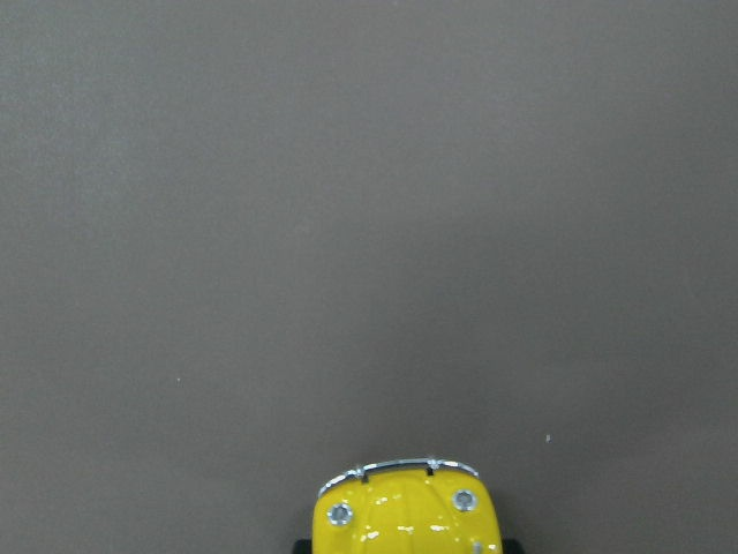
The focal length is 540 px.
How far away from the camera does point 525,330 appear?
0.580ft

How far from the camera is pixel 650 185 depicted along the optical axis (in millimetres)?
187

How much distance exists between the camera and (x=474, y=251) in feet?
0.590

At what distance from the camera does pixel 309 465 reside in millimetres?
166

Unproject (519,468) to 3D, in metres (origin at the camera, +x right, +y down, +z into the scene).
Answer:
(0.048, 0.060, 0.170)

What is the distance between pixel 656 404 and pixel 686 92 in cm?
11.2

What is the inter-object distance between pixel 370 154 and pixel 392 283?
45 millimetres

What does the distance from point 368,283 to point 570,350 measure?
70 mm

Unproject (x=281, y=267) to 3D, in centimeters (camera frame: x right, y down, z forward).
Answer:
(-2.9, -0.4, 17.6)

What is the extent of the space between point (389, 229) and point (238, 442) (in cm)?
8.4

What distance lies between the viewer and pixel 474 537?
13.0cm

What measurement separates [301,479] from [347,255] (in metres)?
0.072

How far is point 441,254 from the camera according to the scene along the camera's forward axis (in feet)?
0.588

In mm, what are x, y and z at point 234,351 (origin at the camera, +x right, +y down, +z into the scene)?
(-43, 23, 171)

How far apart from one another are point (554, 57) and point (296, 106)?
0.094 m

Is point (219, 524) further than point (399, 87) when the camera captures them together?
No

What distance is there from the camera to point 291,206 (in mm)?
179

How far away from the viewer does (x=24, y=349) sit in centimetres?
16.7

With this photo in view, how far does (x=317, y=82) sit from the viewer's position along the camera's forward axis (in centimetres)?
18.6

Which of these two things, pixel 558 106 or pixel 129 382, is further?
pixel 558 106
